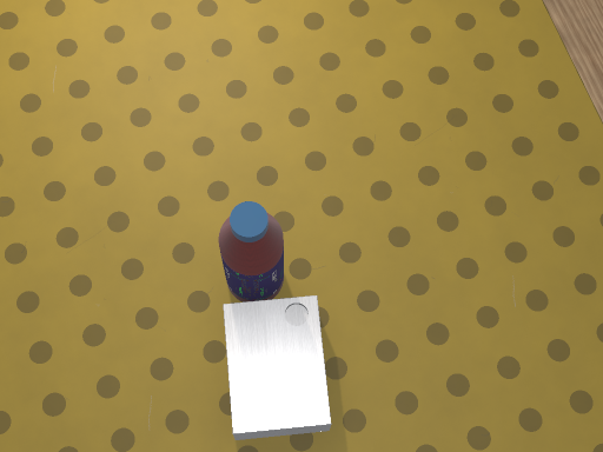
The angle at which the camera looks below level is 70°.
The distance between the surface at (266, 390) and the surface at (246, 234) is 6 inches.
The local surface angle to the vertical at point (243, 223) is 90°.
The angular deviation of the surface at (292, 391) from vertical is 90°.
